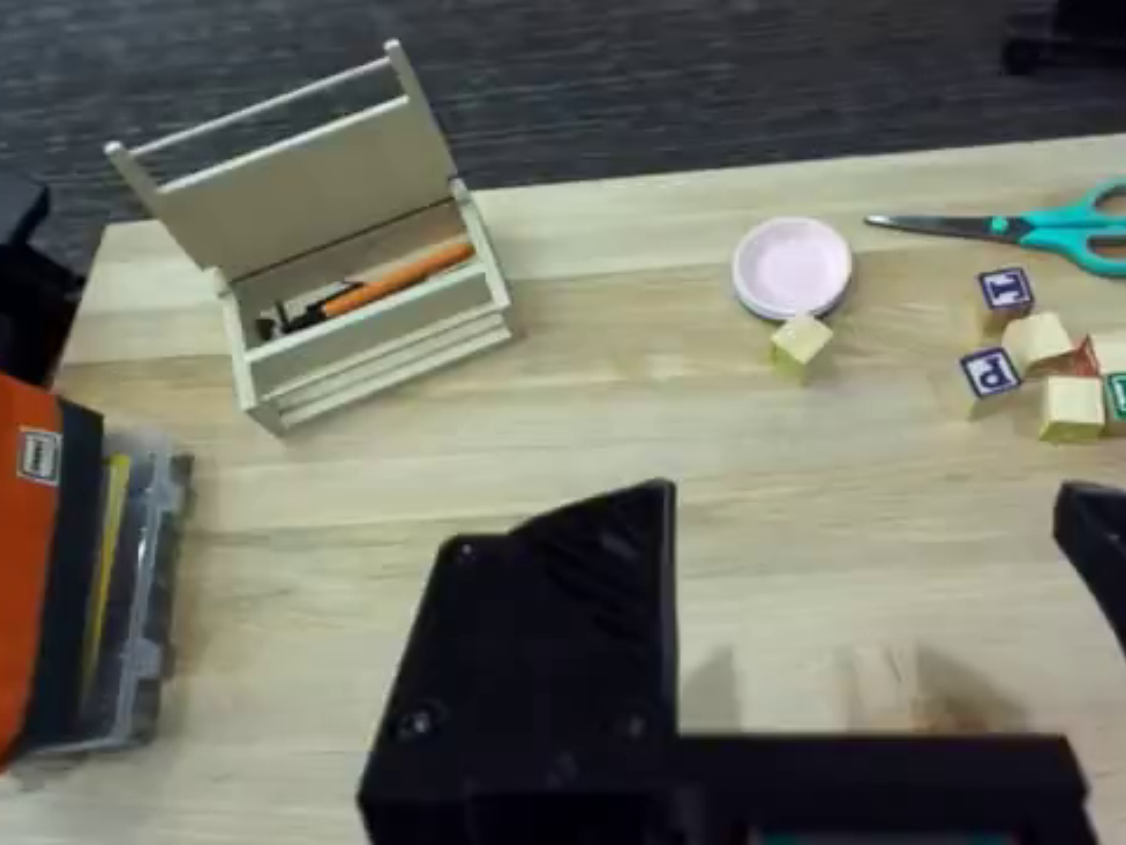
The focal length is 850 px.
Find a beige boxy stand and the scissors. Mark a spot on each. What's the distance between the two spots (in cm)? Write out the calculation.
Beige boxy stand: pixel (320, 210), depth ≈ 58.8 cm
Scissors: pixel (1066, 231), depth ≈ 58.2 cm
Gap across the image ≈ 51.1 cm
Depth gap = 58.8 − 58.2 = 0.6 cm
Distance = √(gap across the image² + depth gap²) = √(51.1² + 0.6²) = 51.1 cm
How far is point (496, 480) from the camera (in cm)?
56.0
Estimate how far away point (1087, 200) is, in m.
0.592
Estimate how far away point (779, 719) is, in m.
0.475
